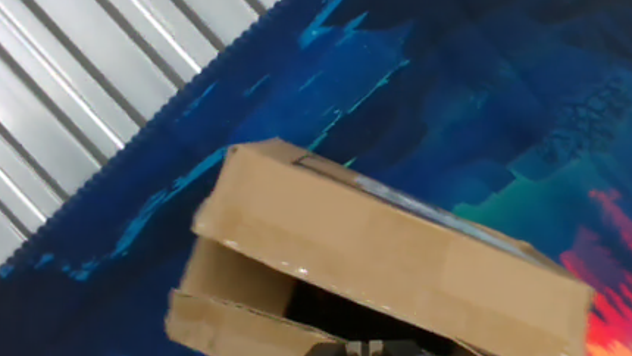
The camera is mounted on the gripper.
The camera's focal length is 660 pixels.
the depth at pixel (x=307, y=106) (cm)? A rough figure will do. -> 48 cm
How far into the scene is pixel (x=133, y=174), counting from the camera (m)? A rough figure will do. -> 0.49 m
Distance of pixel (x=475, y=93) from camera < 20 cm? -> No
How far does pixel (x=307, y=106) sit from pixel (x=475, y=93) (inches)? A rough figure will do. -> 5 in
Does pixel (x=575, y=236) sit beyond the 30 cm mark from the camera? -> Yes
